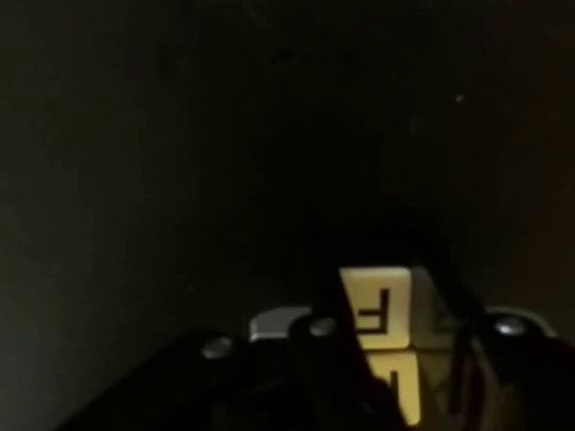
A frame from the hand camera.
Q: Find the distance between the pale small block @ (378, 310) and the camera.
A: Close to 168 mm.
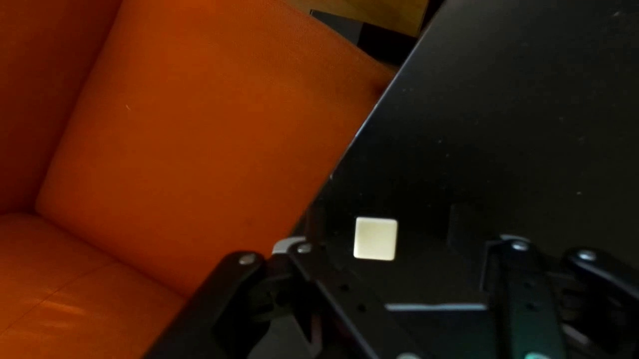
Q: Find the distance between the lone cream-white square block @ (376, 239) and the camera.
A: Close to 174 mm.
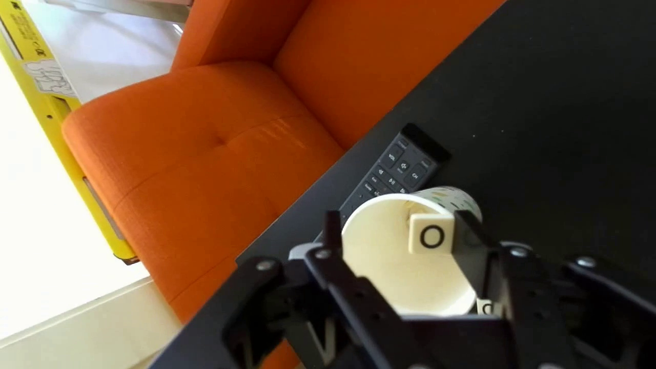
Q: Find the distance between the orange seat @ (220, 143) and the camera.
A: Close to 713 mm.
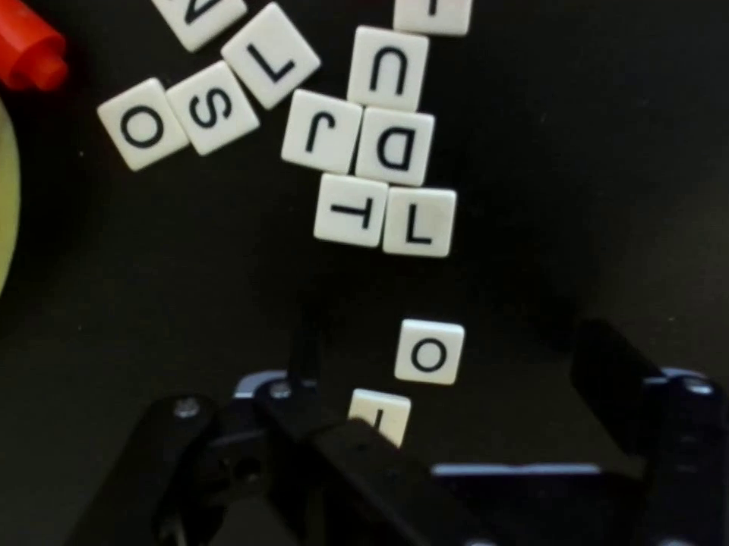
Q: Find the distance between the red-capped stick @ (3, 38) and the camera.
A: Close to 131 mm.
